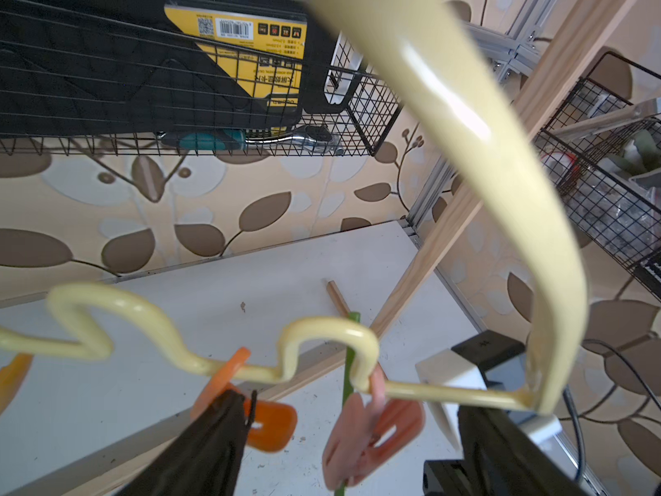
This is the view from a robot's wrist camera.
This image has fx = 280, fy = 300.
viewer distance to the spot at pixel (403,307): 37 cm
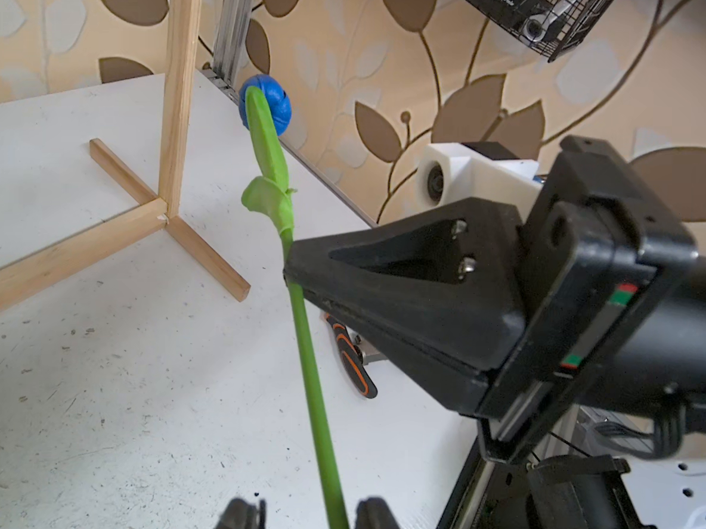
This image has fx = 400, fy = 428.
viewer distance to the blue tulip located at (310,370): 13 cm
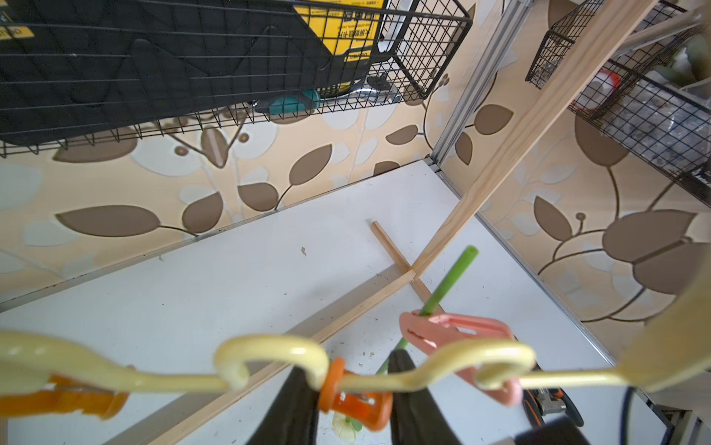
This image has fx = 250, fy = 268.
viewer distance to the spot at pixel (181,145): 36 cm
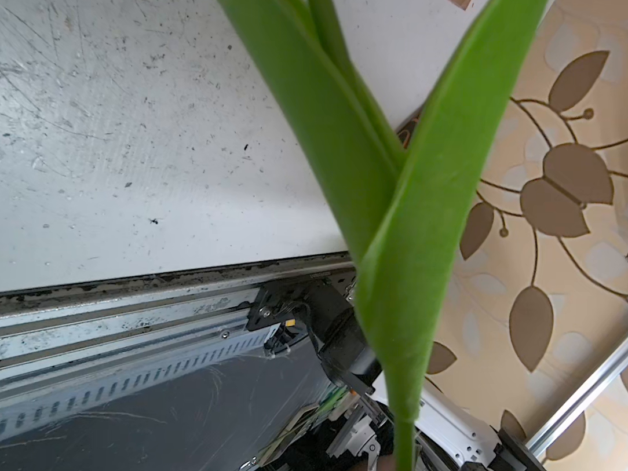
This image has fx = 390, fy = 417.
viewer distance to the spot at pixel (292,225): 45 cm
